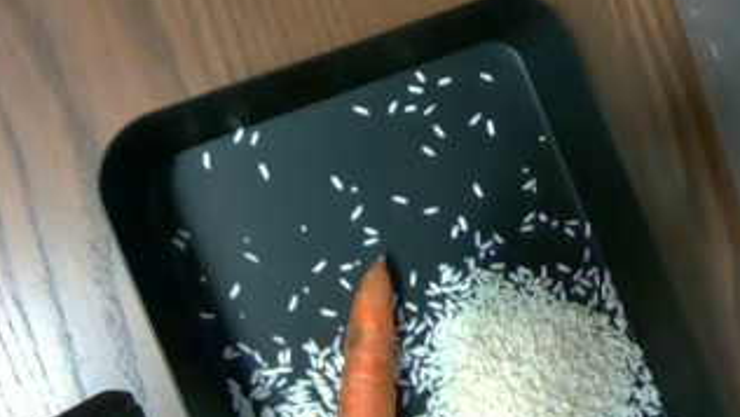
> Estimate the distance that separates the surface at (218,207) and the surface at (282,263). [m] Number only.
0.034
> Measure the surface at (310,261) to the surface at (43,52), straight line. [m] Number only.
0.134
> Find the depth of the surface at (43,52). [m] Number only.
0.324
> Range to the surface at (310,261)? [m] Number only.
0.327
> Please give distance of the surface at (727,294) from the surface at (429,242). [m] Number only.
0.145
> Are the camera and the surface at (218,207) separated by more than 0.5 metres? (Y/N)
N
